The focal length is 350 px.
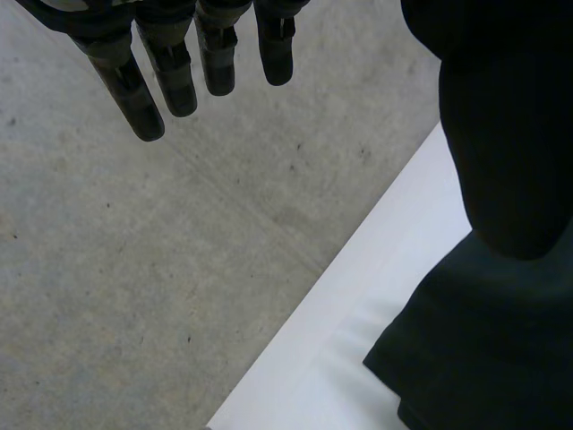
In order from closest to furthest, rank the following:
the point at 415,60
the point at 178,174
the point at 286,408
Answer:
the point at 286,408 → the point at 178,174 → the point at 415,60

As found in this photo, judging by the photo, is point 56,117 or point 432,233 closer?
point 432,233

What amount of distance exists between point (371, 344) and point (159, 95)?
1.545ft

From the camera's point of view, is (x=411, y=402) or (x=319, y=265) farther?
(x=319, y=265)

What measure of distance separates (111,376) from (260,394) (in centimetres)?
22.0

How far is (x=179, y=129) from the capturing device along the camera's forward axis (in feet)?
1.798

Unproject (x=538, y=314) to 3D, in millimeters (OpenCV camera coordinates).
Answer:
(148, 57, 205)

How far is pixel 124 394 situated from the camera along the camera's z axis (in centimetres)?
49.0

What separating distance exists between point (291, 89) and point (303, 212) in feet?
0.706

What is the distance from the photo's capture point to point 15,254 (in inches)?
18.64

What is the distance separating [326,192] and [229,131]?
0.190 metres

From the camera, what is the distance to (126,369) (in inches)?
19.47

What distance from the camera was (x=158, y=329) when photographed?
1.675ft

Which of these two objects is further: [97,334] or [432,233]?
[97,334]

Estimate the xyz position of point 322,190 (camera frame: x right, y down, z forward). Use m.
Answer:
(0.060, -0.047, 0.601)

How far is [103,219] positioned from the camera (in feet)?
1.663

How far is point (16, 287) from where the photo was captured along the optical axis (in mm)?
470

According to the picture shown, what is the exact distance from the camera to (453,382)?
21.7 cm

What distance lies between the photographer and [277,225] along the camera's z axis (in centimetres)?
57.4

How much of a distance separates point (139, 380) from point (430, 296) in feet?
1.390

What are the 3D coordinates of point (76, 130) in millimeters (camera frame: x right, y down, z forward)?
(-308, -128, 510)

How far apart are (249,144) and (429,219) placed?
310 mm

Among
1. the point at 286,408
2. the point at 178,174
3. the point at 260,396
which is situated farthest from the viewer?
the point at 178,174
